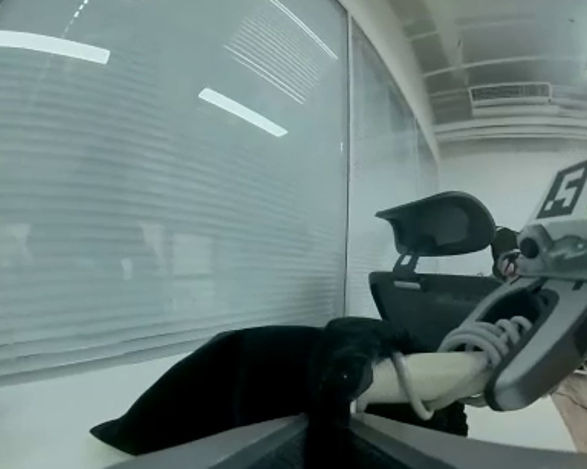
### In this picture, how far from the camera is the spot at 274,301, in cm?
61.1 cm.

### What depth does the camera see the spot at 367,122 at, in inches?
43.7 in.

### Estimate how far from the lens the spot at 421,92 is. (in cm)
219.8 cm.

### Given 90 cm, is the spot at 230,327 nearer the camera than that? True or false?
True.

